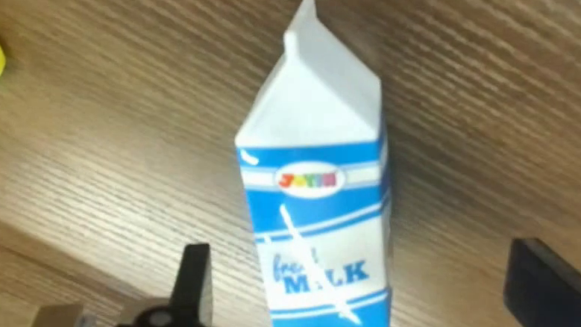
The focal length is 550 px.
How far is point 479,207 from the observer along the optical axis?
0.642 ft

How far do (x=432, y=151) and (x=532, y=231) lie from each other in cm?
4.8

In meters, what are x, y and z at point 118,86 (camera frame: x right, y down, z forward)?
(-0.060, -0.027, 0.190)

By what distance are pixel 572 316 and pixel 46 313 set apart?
0.118 m

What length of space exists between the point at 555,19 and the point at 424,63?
3.8cm

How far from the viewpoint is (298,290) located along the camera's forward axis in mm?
168

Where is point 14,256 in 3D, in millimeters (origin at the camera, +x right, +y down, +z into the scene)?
(-122, 41, 235)

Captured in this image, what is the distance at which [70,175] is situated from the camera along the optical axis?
0.691 ft

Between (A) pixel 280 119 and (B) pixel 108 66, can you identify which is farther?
(B) pixel 108 66

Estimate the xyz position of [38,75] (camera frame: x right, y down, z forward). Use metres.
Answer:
(-0.089, -0.031, 0.192)

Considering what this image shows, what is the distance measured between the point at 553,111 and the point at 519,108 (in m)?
0.010

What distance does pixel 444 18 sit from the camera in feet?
0.550

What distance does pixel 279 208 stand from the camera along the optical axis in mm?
158

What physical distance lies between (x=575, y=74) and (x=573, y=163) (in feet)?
0.101

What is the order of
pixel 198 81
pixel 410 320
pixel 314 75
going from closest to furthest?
pixel 314 75 → pixel 198 81 → pixel 410 320

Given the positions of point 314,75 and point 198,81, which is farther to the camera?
point 198,81

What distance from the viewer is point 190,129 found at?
0.195 metres

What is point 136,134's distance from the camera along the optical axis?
0.198m

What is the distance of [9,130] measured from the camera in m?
0.205

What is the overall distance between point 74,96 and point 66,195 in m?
0.044

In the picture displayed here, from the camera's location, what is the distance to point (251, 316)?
235mm

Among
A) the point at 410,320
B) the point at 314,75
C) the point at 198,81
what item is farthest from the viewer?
the point at 410,320

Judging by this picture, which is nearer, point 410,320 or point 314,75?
point 314,75
